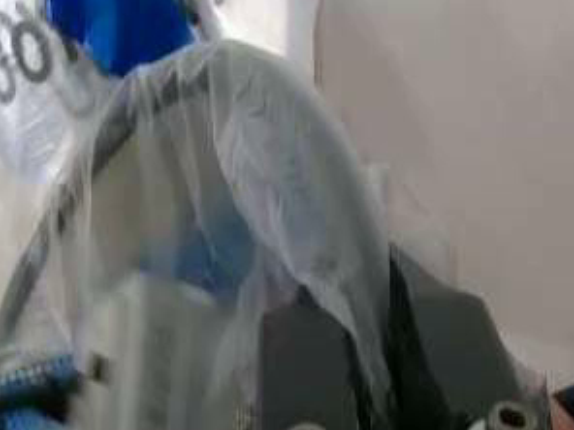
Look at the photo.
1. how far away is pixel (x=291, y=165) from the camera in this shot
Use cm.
12.9 cm.
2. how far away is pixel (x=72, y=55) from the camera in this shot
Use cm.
40.5 cm.
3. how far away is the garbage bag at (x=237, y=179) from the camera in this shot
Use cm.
13.7 cm.
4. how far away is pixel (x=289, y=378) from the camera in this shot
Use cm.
9.4 cm.
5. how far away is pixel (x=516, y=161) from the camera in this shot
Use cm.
47.0 cm.
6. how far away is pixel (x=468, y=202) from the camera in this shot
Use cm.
48.3 cm.
